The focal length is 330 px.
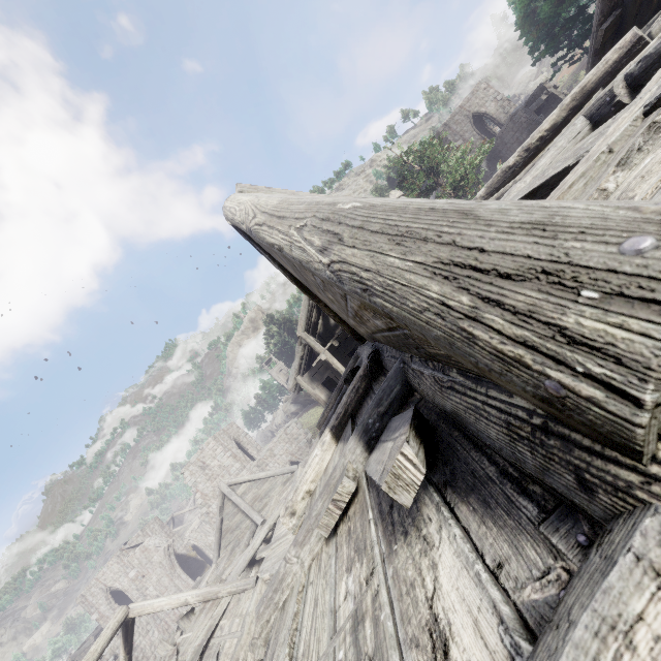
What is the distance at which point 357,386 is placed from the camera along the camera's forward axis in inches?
174

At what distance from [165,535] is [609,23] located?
4531 cm

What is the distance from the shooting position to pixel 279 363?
71.5 metres

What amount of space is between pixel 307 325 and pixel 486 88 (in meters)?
28.0

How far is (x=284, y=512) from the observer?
14.4 ft

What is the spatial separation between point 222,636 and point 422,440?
13.5 meters

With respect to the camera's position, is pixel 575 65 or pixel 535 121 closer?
pixel 535 121

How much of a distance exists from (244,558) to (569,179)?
18172 mm

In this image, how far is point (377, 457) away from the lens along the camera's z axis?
5.98 feet

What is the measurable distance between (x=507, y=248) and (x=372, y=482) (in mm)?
1936

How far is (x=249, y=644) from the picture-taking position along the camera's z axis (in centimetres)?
1005

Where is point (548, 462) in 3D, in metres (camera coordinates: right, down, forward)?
(0.50, 0.30, 0.76)

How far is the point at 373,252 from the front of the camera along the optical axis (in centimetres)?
108

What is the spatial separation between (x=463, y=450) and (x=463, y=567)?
0.45m

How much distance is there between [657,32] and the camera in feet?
20.7

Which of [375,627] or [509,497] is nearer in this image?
[509,497]

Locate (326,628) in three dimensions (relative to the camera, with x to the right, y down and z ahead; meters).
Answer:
(-0.02, 1.47, 1.64)

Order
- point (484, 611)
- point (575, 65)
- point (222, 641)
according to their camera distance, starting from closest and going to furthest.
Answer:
1. point (484, 611)
2. point (222, 641)
3. point (575, 65)

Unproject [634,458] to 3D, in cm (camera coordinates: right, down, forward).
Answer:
(46, 19, 50)

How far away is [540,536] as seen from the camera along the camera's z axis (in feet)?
2.68

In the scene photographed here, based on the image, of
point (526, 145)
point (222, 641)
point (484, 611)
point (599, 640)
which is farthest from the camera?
point (222, 641)

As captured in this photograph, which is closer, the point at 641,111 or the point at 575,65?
the point at 641,111

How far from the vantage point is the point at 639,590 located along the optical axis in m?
0.46
